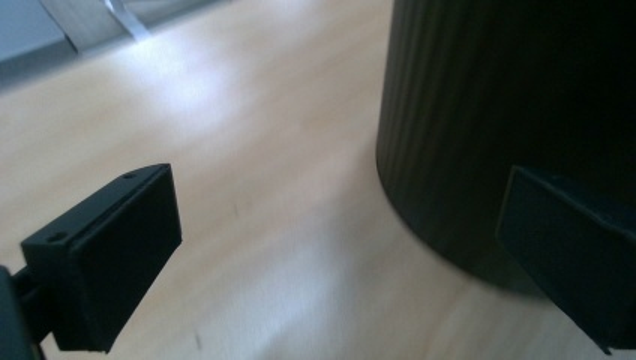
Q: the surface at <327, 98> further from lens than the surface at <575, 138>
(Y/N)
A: Y.
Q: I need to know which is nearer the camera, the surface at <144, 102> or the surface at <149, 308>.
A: The surface at <149, 308>.
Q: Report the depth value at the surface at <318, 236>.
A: 8.1 inches.
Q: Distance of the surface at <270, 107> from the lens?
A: 10.8 inches.
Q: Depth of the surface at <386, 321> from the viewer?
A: 7.0 inches.
